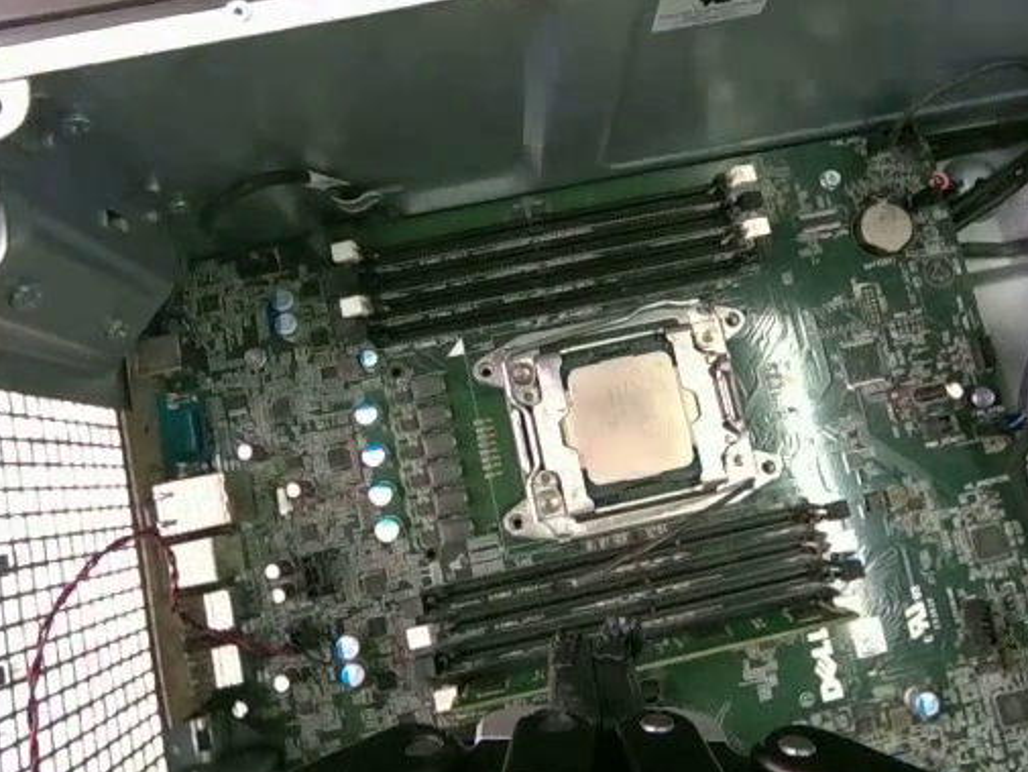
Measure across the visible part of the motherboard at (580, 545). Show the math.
Actual span ~ 29.3 cm
Opposite edges: (197, 608), (1002, 476)
Apparent span = sqrt((1002 - 197)**2 + (608 - 476)**2) = 816 px
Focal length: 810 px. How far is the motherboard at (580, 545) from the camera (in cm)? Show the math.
Depth = focal length * actual span / apparent span = 810 * 29.3 / 816 = 29.1 cm
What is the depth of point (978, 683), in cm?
28.8
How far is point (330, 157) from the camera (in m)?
0.252
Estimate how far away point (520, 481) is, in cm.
29.3
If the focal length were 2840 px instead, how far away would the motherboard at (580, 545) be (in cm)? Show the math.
Depth = focal length * actual span / apparent span = 2840 * 29.3 / 816 = 102.0 cm
